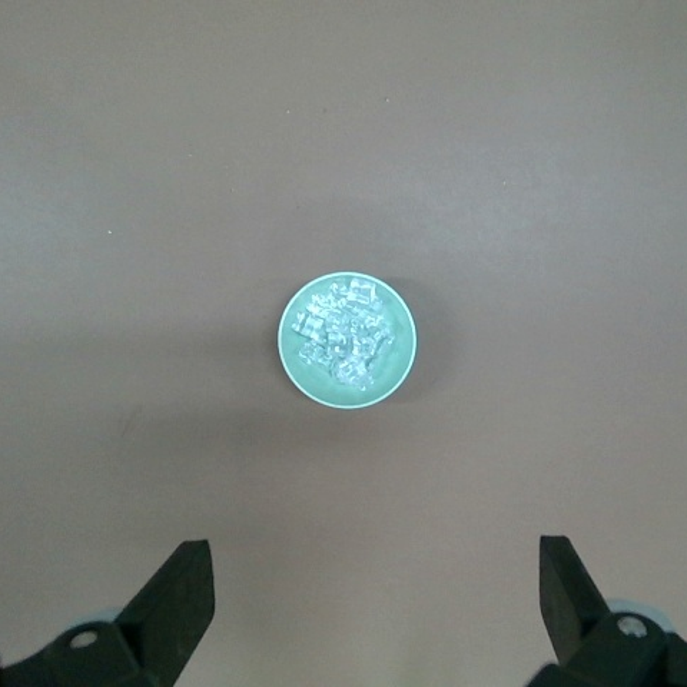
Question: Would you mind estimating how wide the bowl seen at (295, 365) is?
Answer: Around 0.137 metres across.

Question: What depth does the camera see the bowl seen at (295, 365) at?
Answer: The depth is 0.557 metres.

